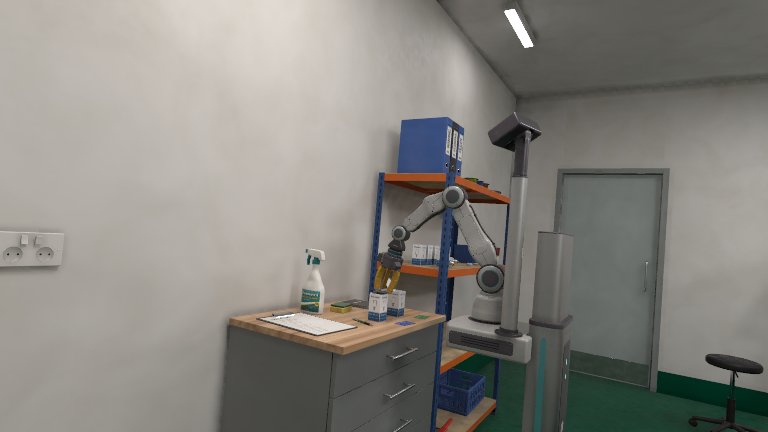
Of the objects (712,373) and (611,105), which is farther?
(611,105)

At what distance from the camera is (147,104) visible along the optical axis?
133.1 centimetres

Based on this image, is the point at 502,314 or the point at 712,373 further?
the point at 712,373

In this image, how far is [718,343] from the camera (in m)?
3.840

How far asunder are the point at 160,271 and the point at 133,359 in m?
0.275

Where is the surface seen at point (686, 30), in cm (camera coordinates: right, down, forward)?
(218.3, -133.9, 313.4)

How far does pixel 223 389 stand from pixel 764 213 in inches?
176.24

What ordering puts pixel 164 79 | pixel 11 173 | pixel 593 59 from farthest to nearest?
pixel 593 59 → pixel 164 79 → pixel 11 173

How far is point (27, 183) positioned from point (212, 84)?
64.9 centimetres

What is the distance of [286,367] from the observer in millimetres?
1476

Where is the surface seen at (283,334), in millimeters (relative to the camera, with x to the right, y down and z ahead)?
(-343, 404, 1481)

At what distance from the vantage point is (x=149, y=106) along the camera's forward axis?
4.385ft

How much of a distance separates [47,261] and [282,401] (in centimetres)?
81.3

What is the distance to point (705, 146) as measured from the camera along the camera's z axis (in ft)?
13.115

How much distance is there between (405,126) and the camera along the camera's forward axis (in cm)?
247.8

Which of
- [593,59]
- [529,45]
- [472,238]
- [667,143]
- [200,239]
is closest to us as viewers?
[200,239]

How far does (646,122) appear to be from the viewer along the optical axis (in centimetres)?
425.3

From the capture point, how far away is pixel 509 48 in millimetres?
3668

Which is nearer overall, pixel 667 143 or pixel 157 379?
pixel 157 379

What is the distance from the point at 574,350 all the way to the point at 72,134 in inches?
181.92

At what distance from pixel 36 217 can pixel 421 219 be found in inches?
47.68

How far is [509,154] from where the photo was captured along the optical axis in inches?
189.54

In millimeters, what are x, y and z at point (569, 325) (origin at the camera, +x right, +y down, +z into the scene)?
(650, 384, 1523)
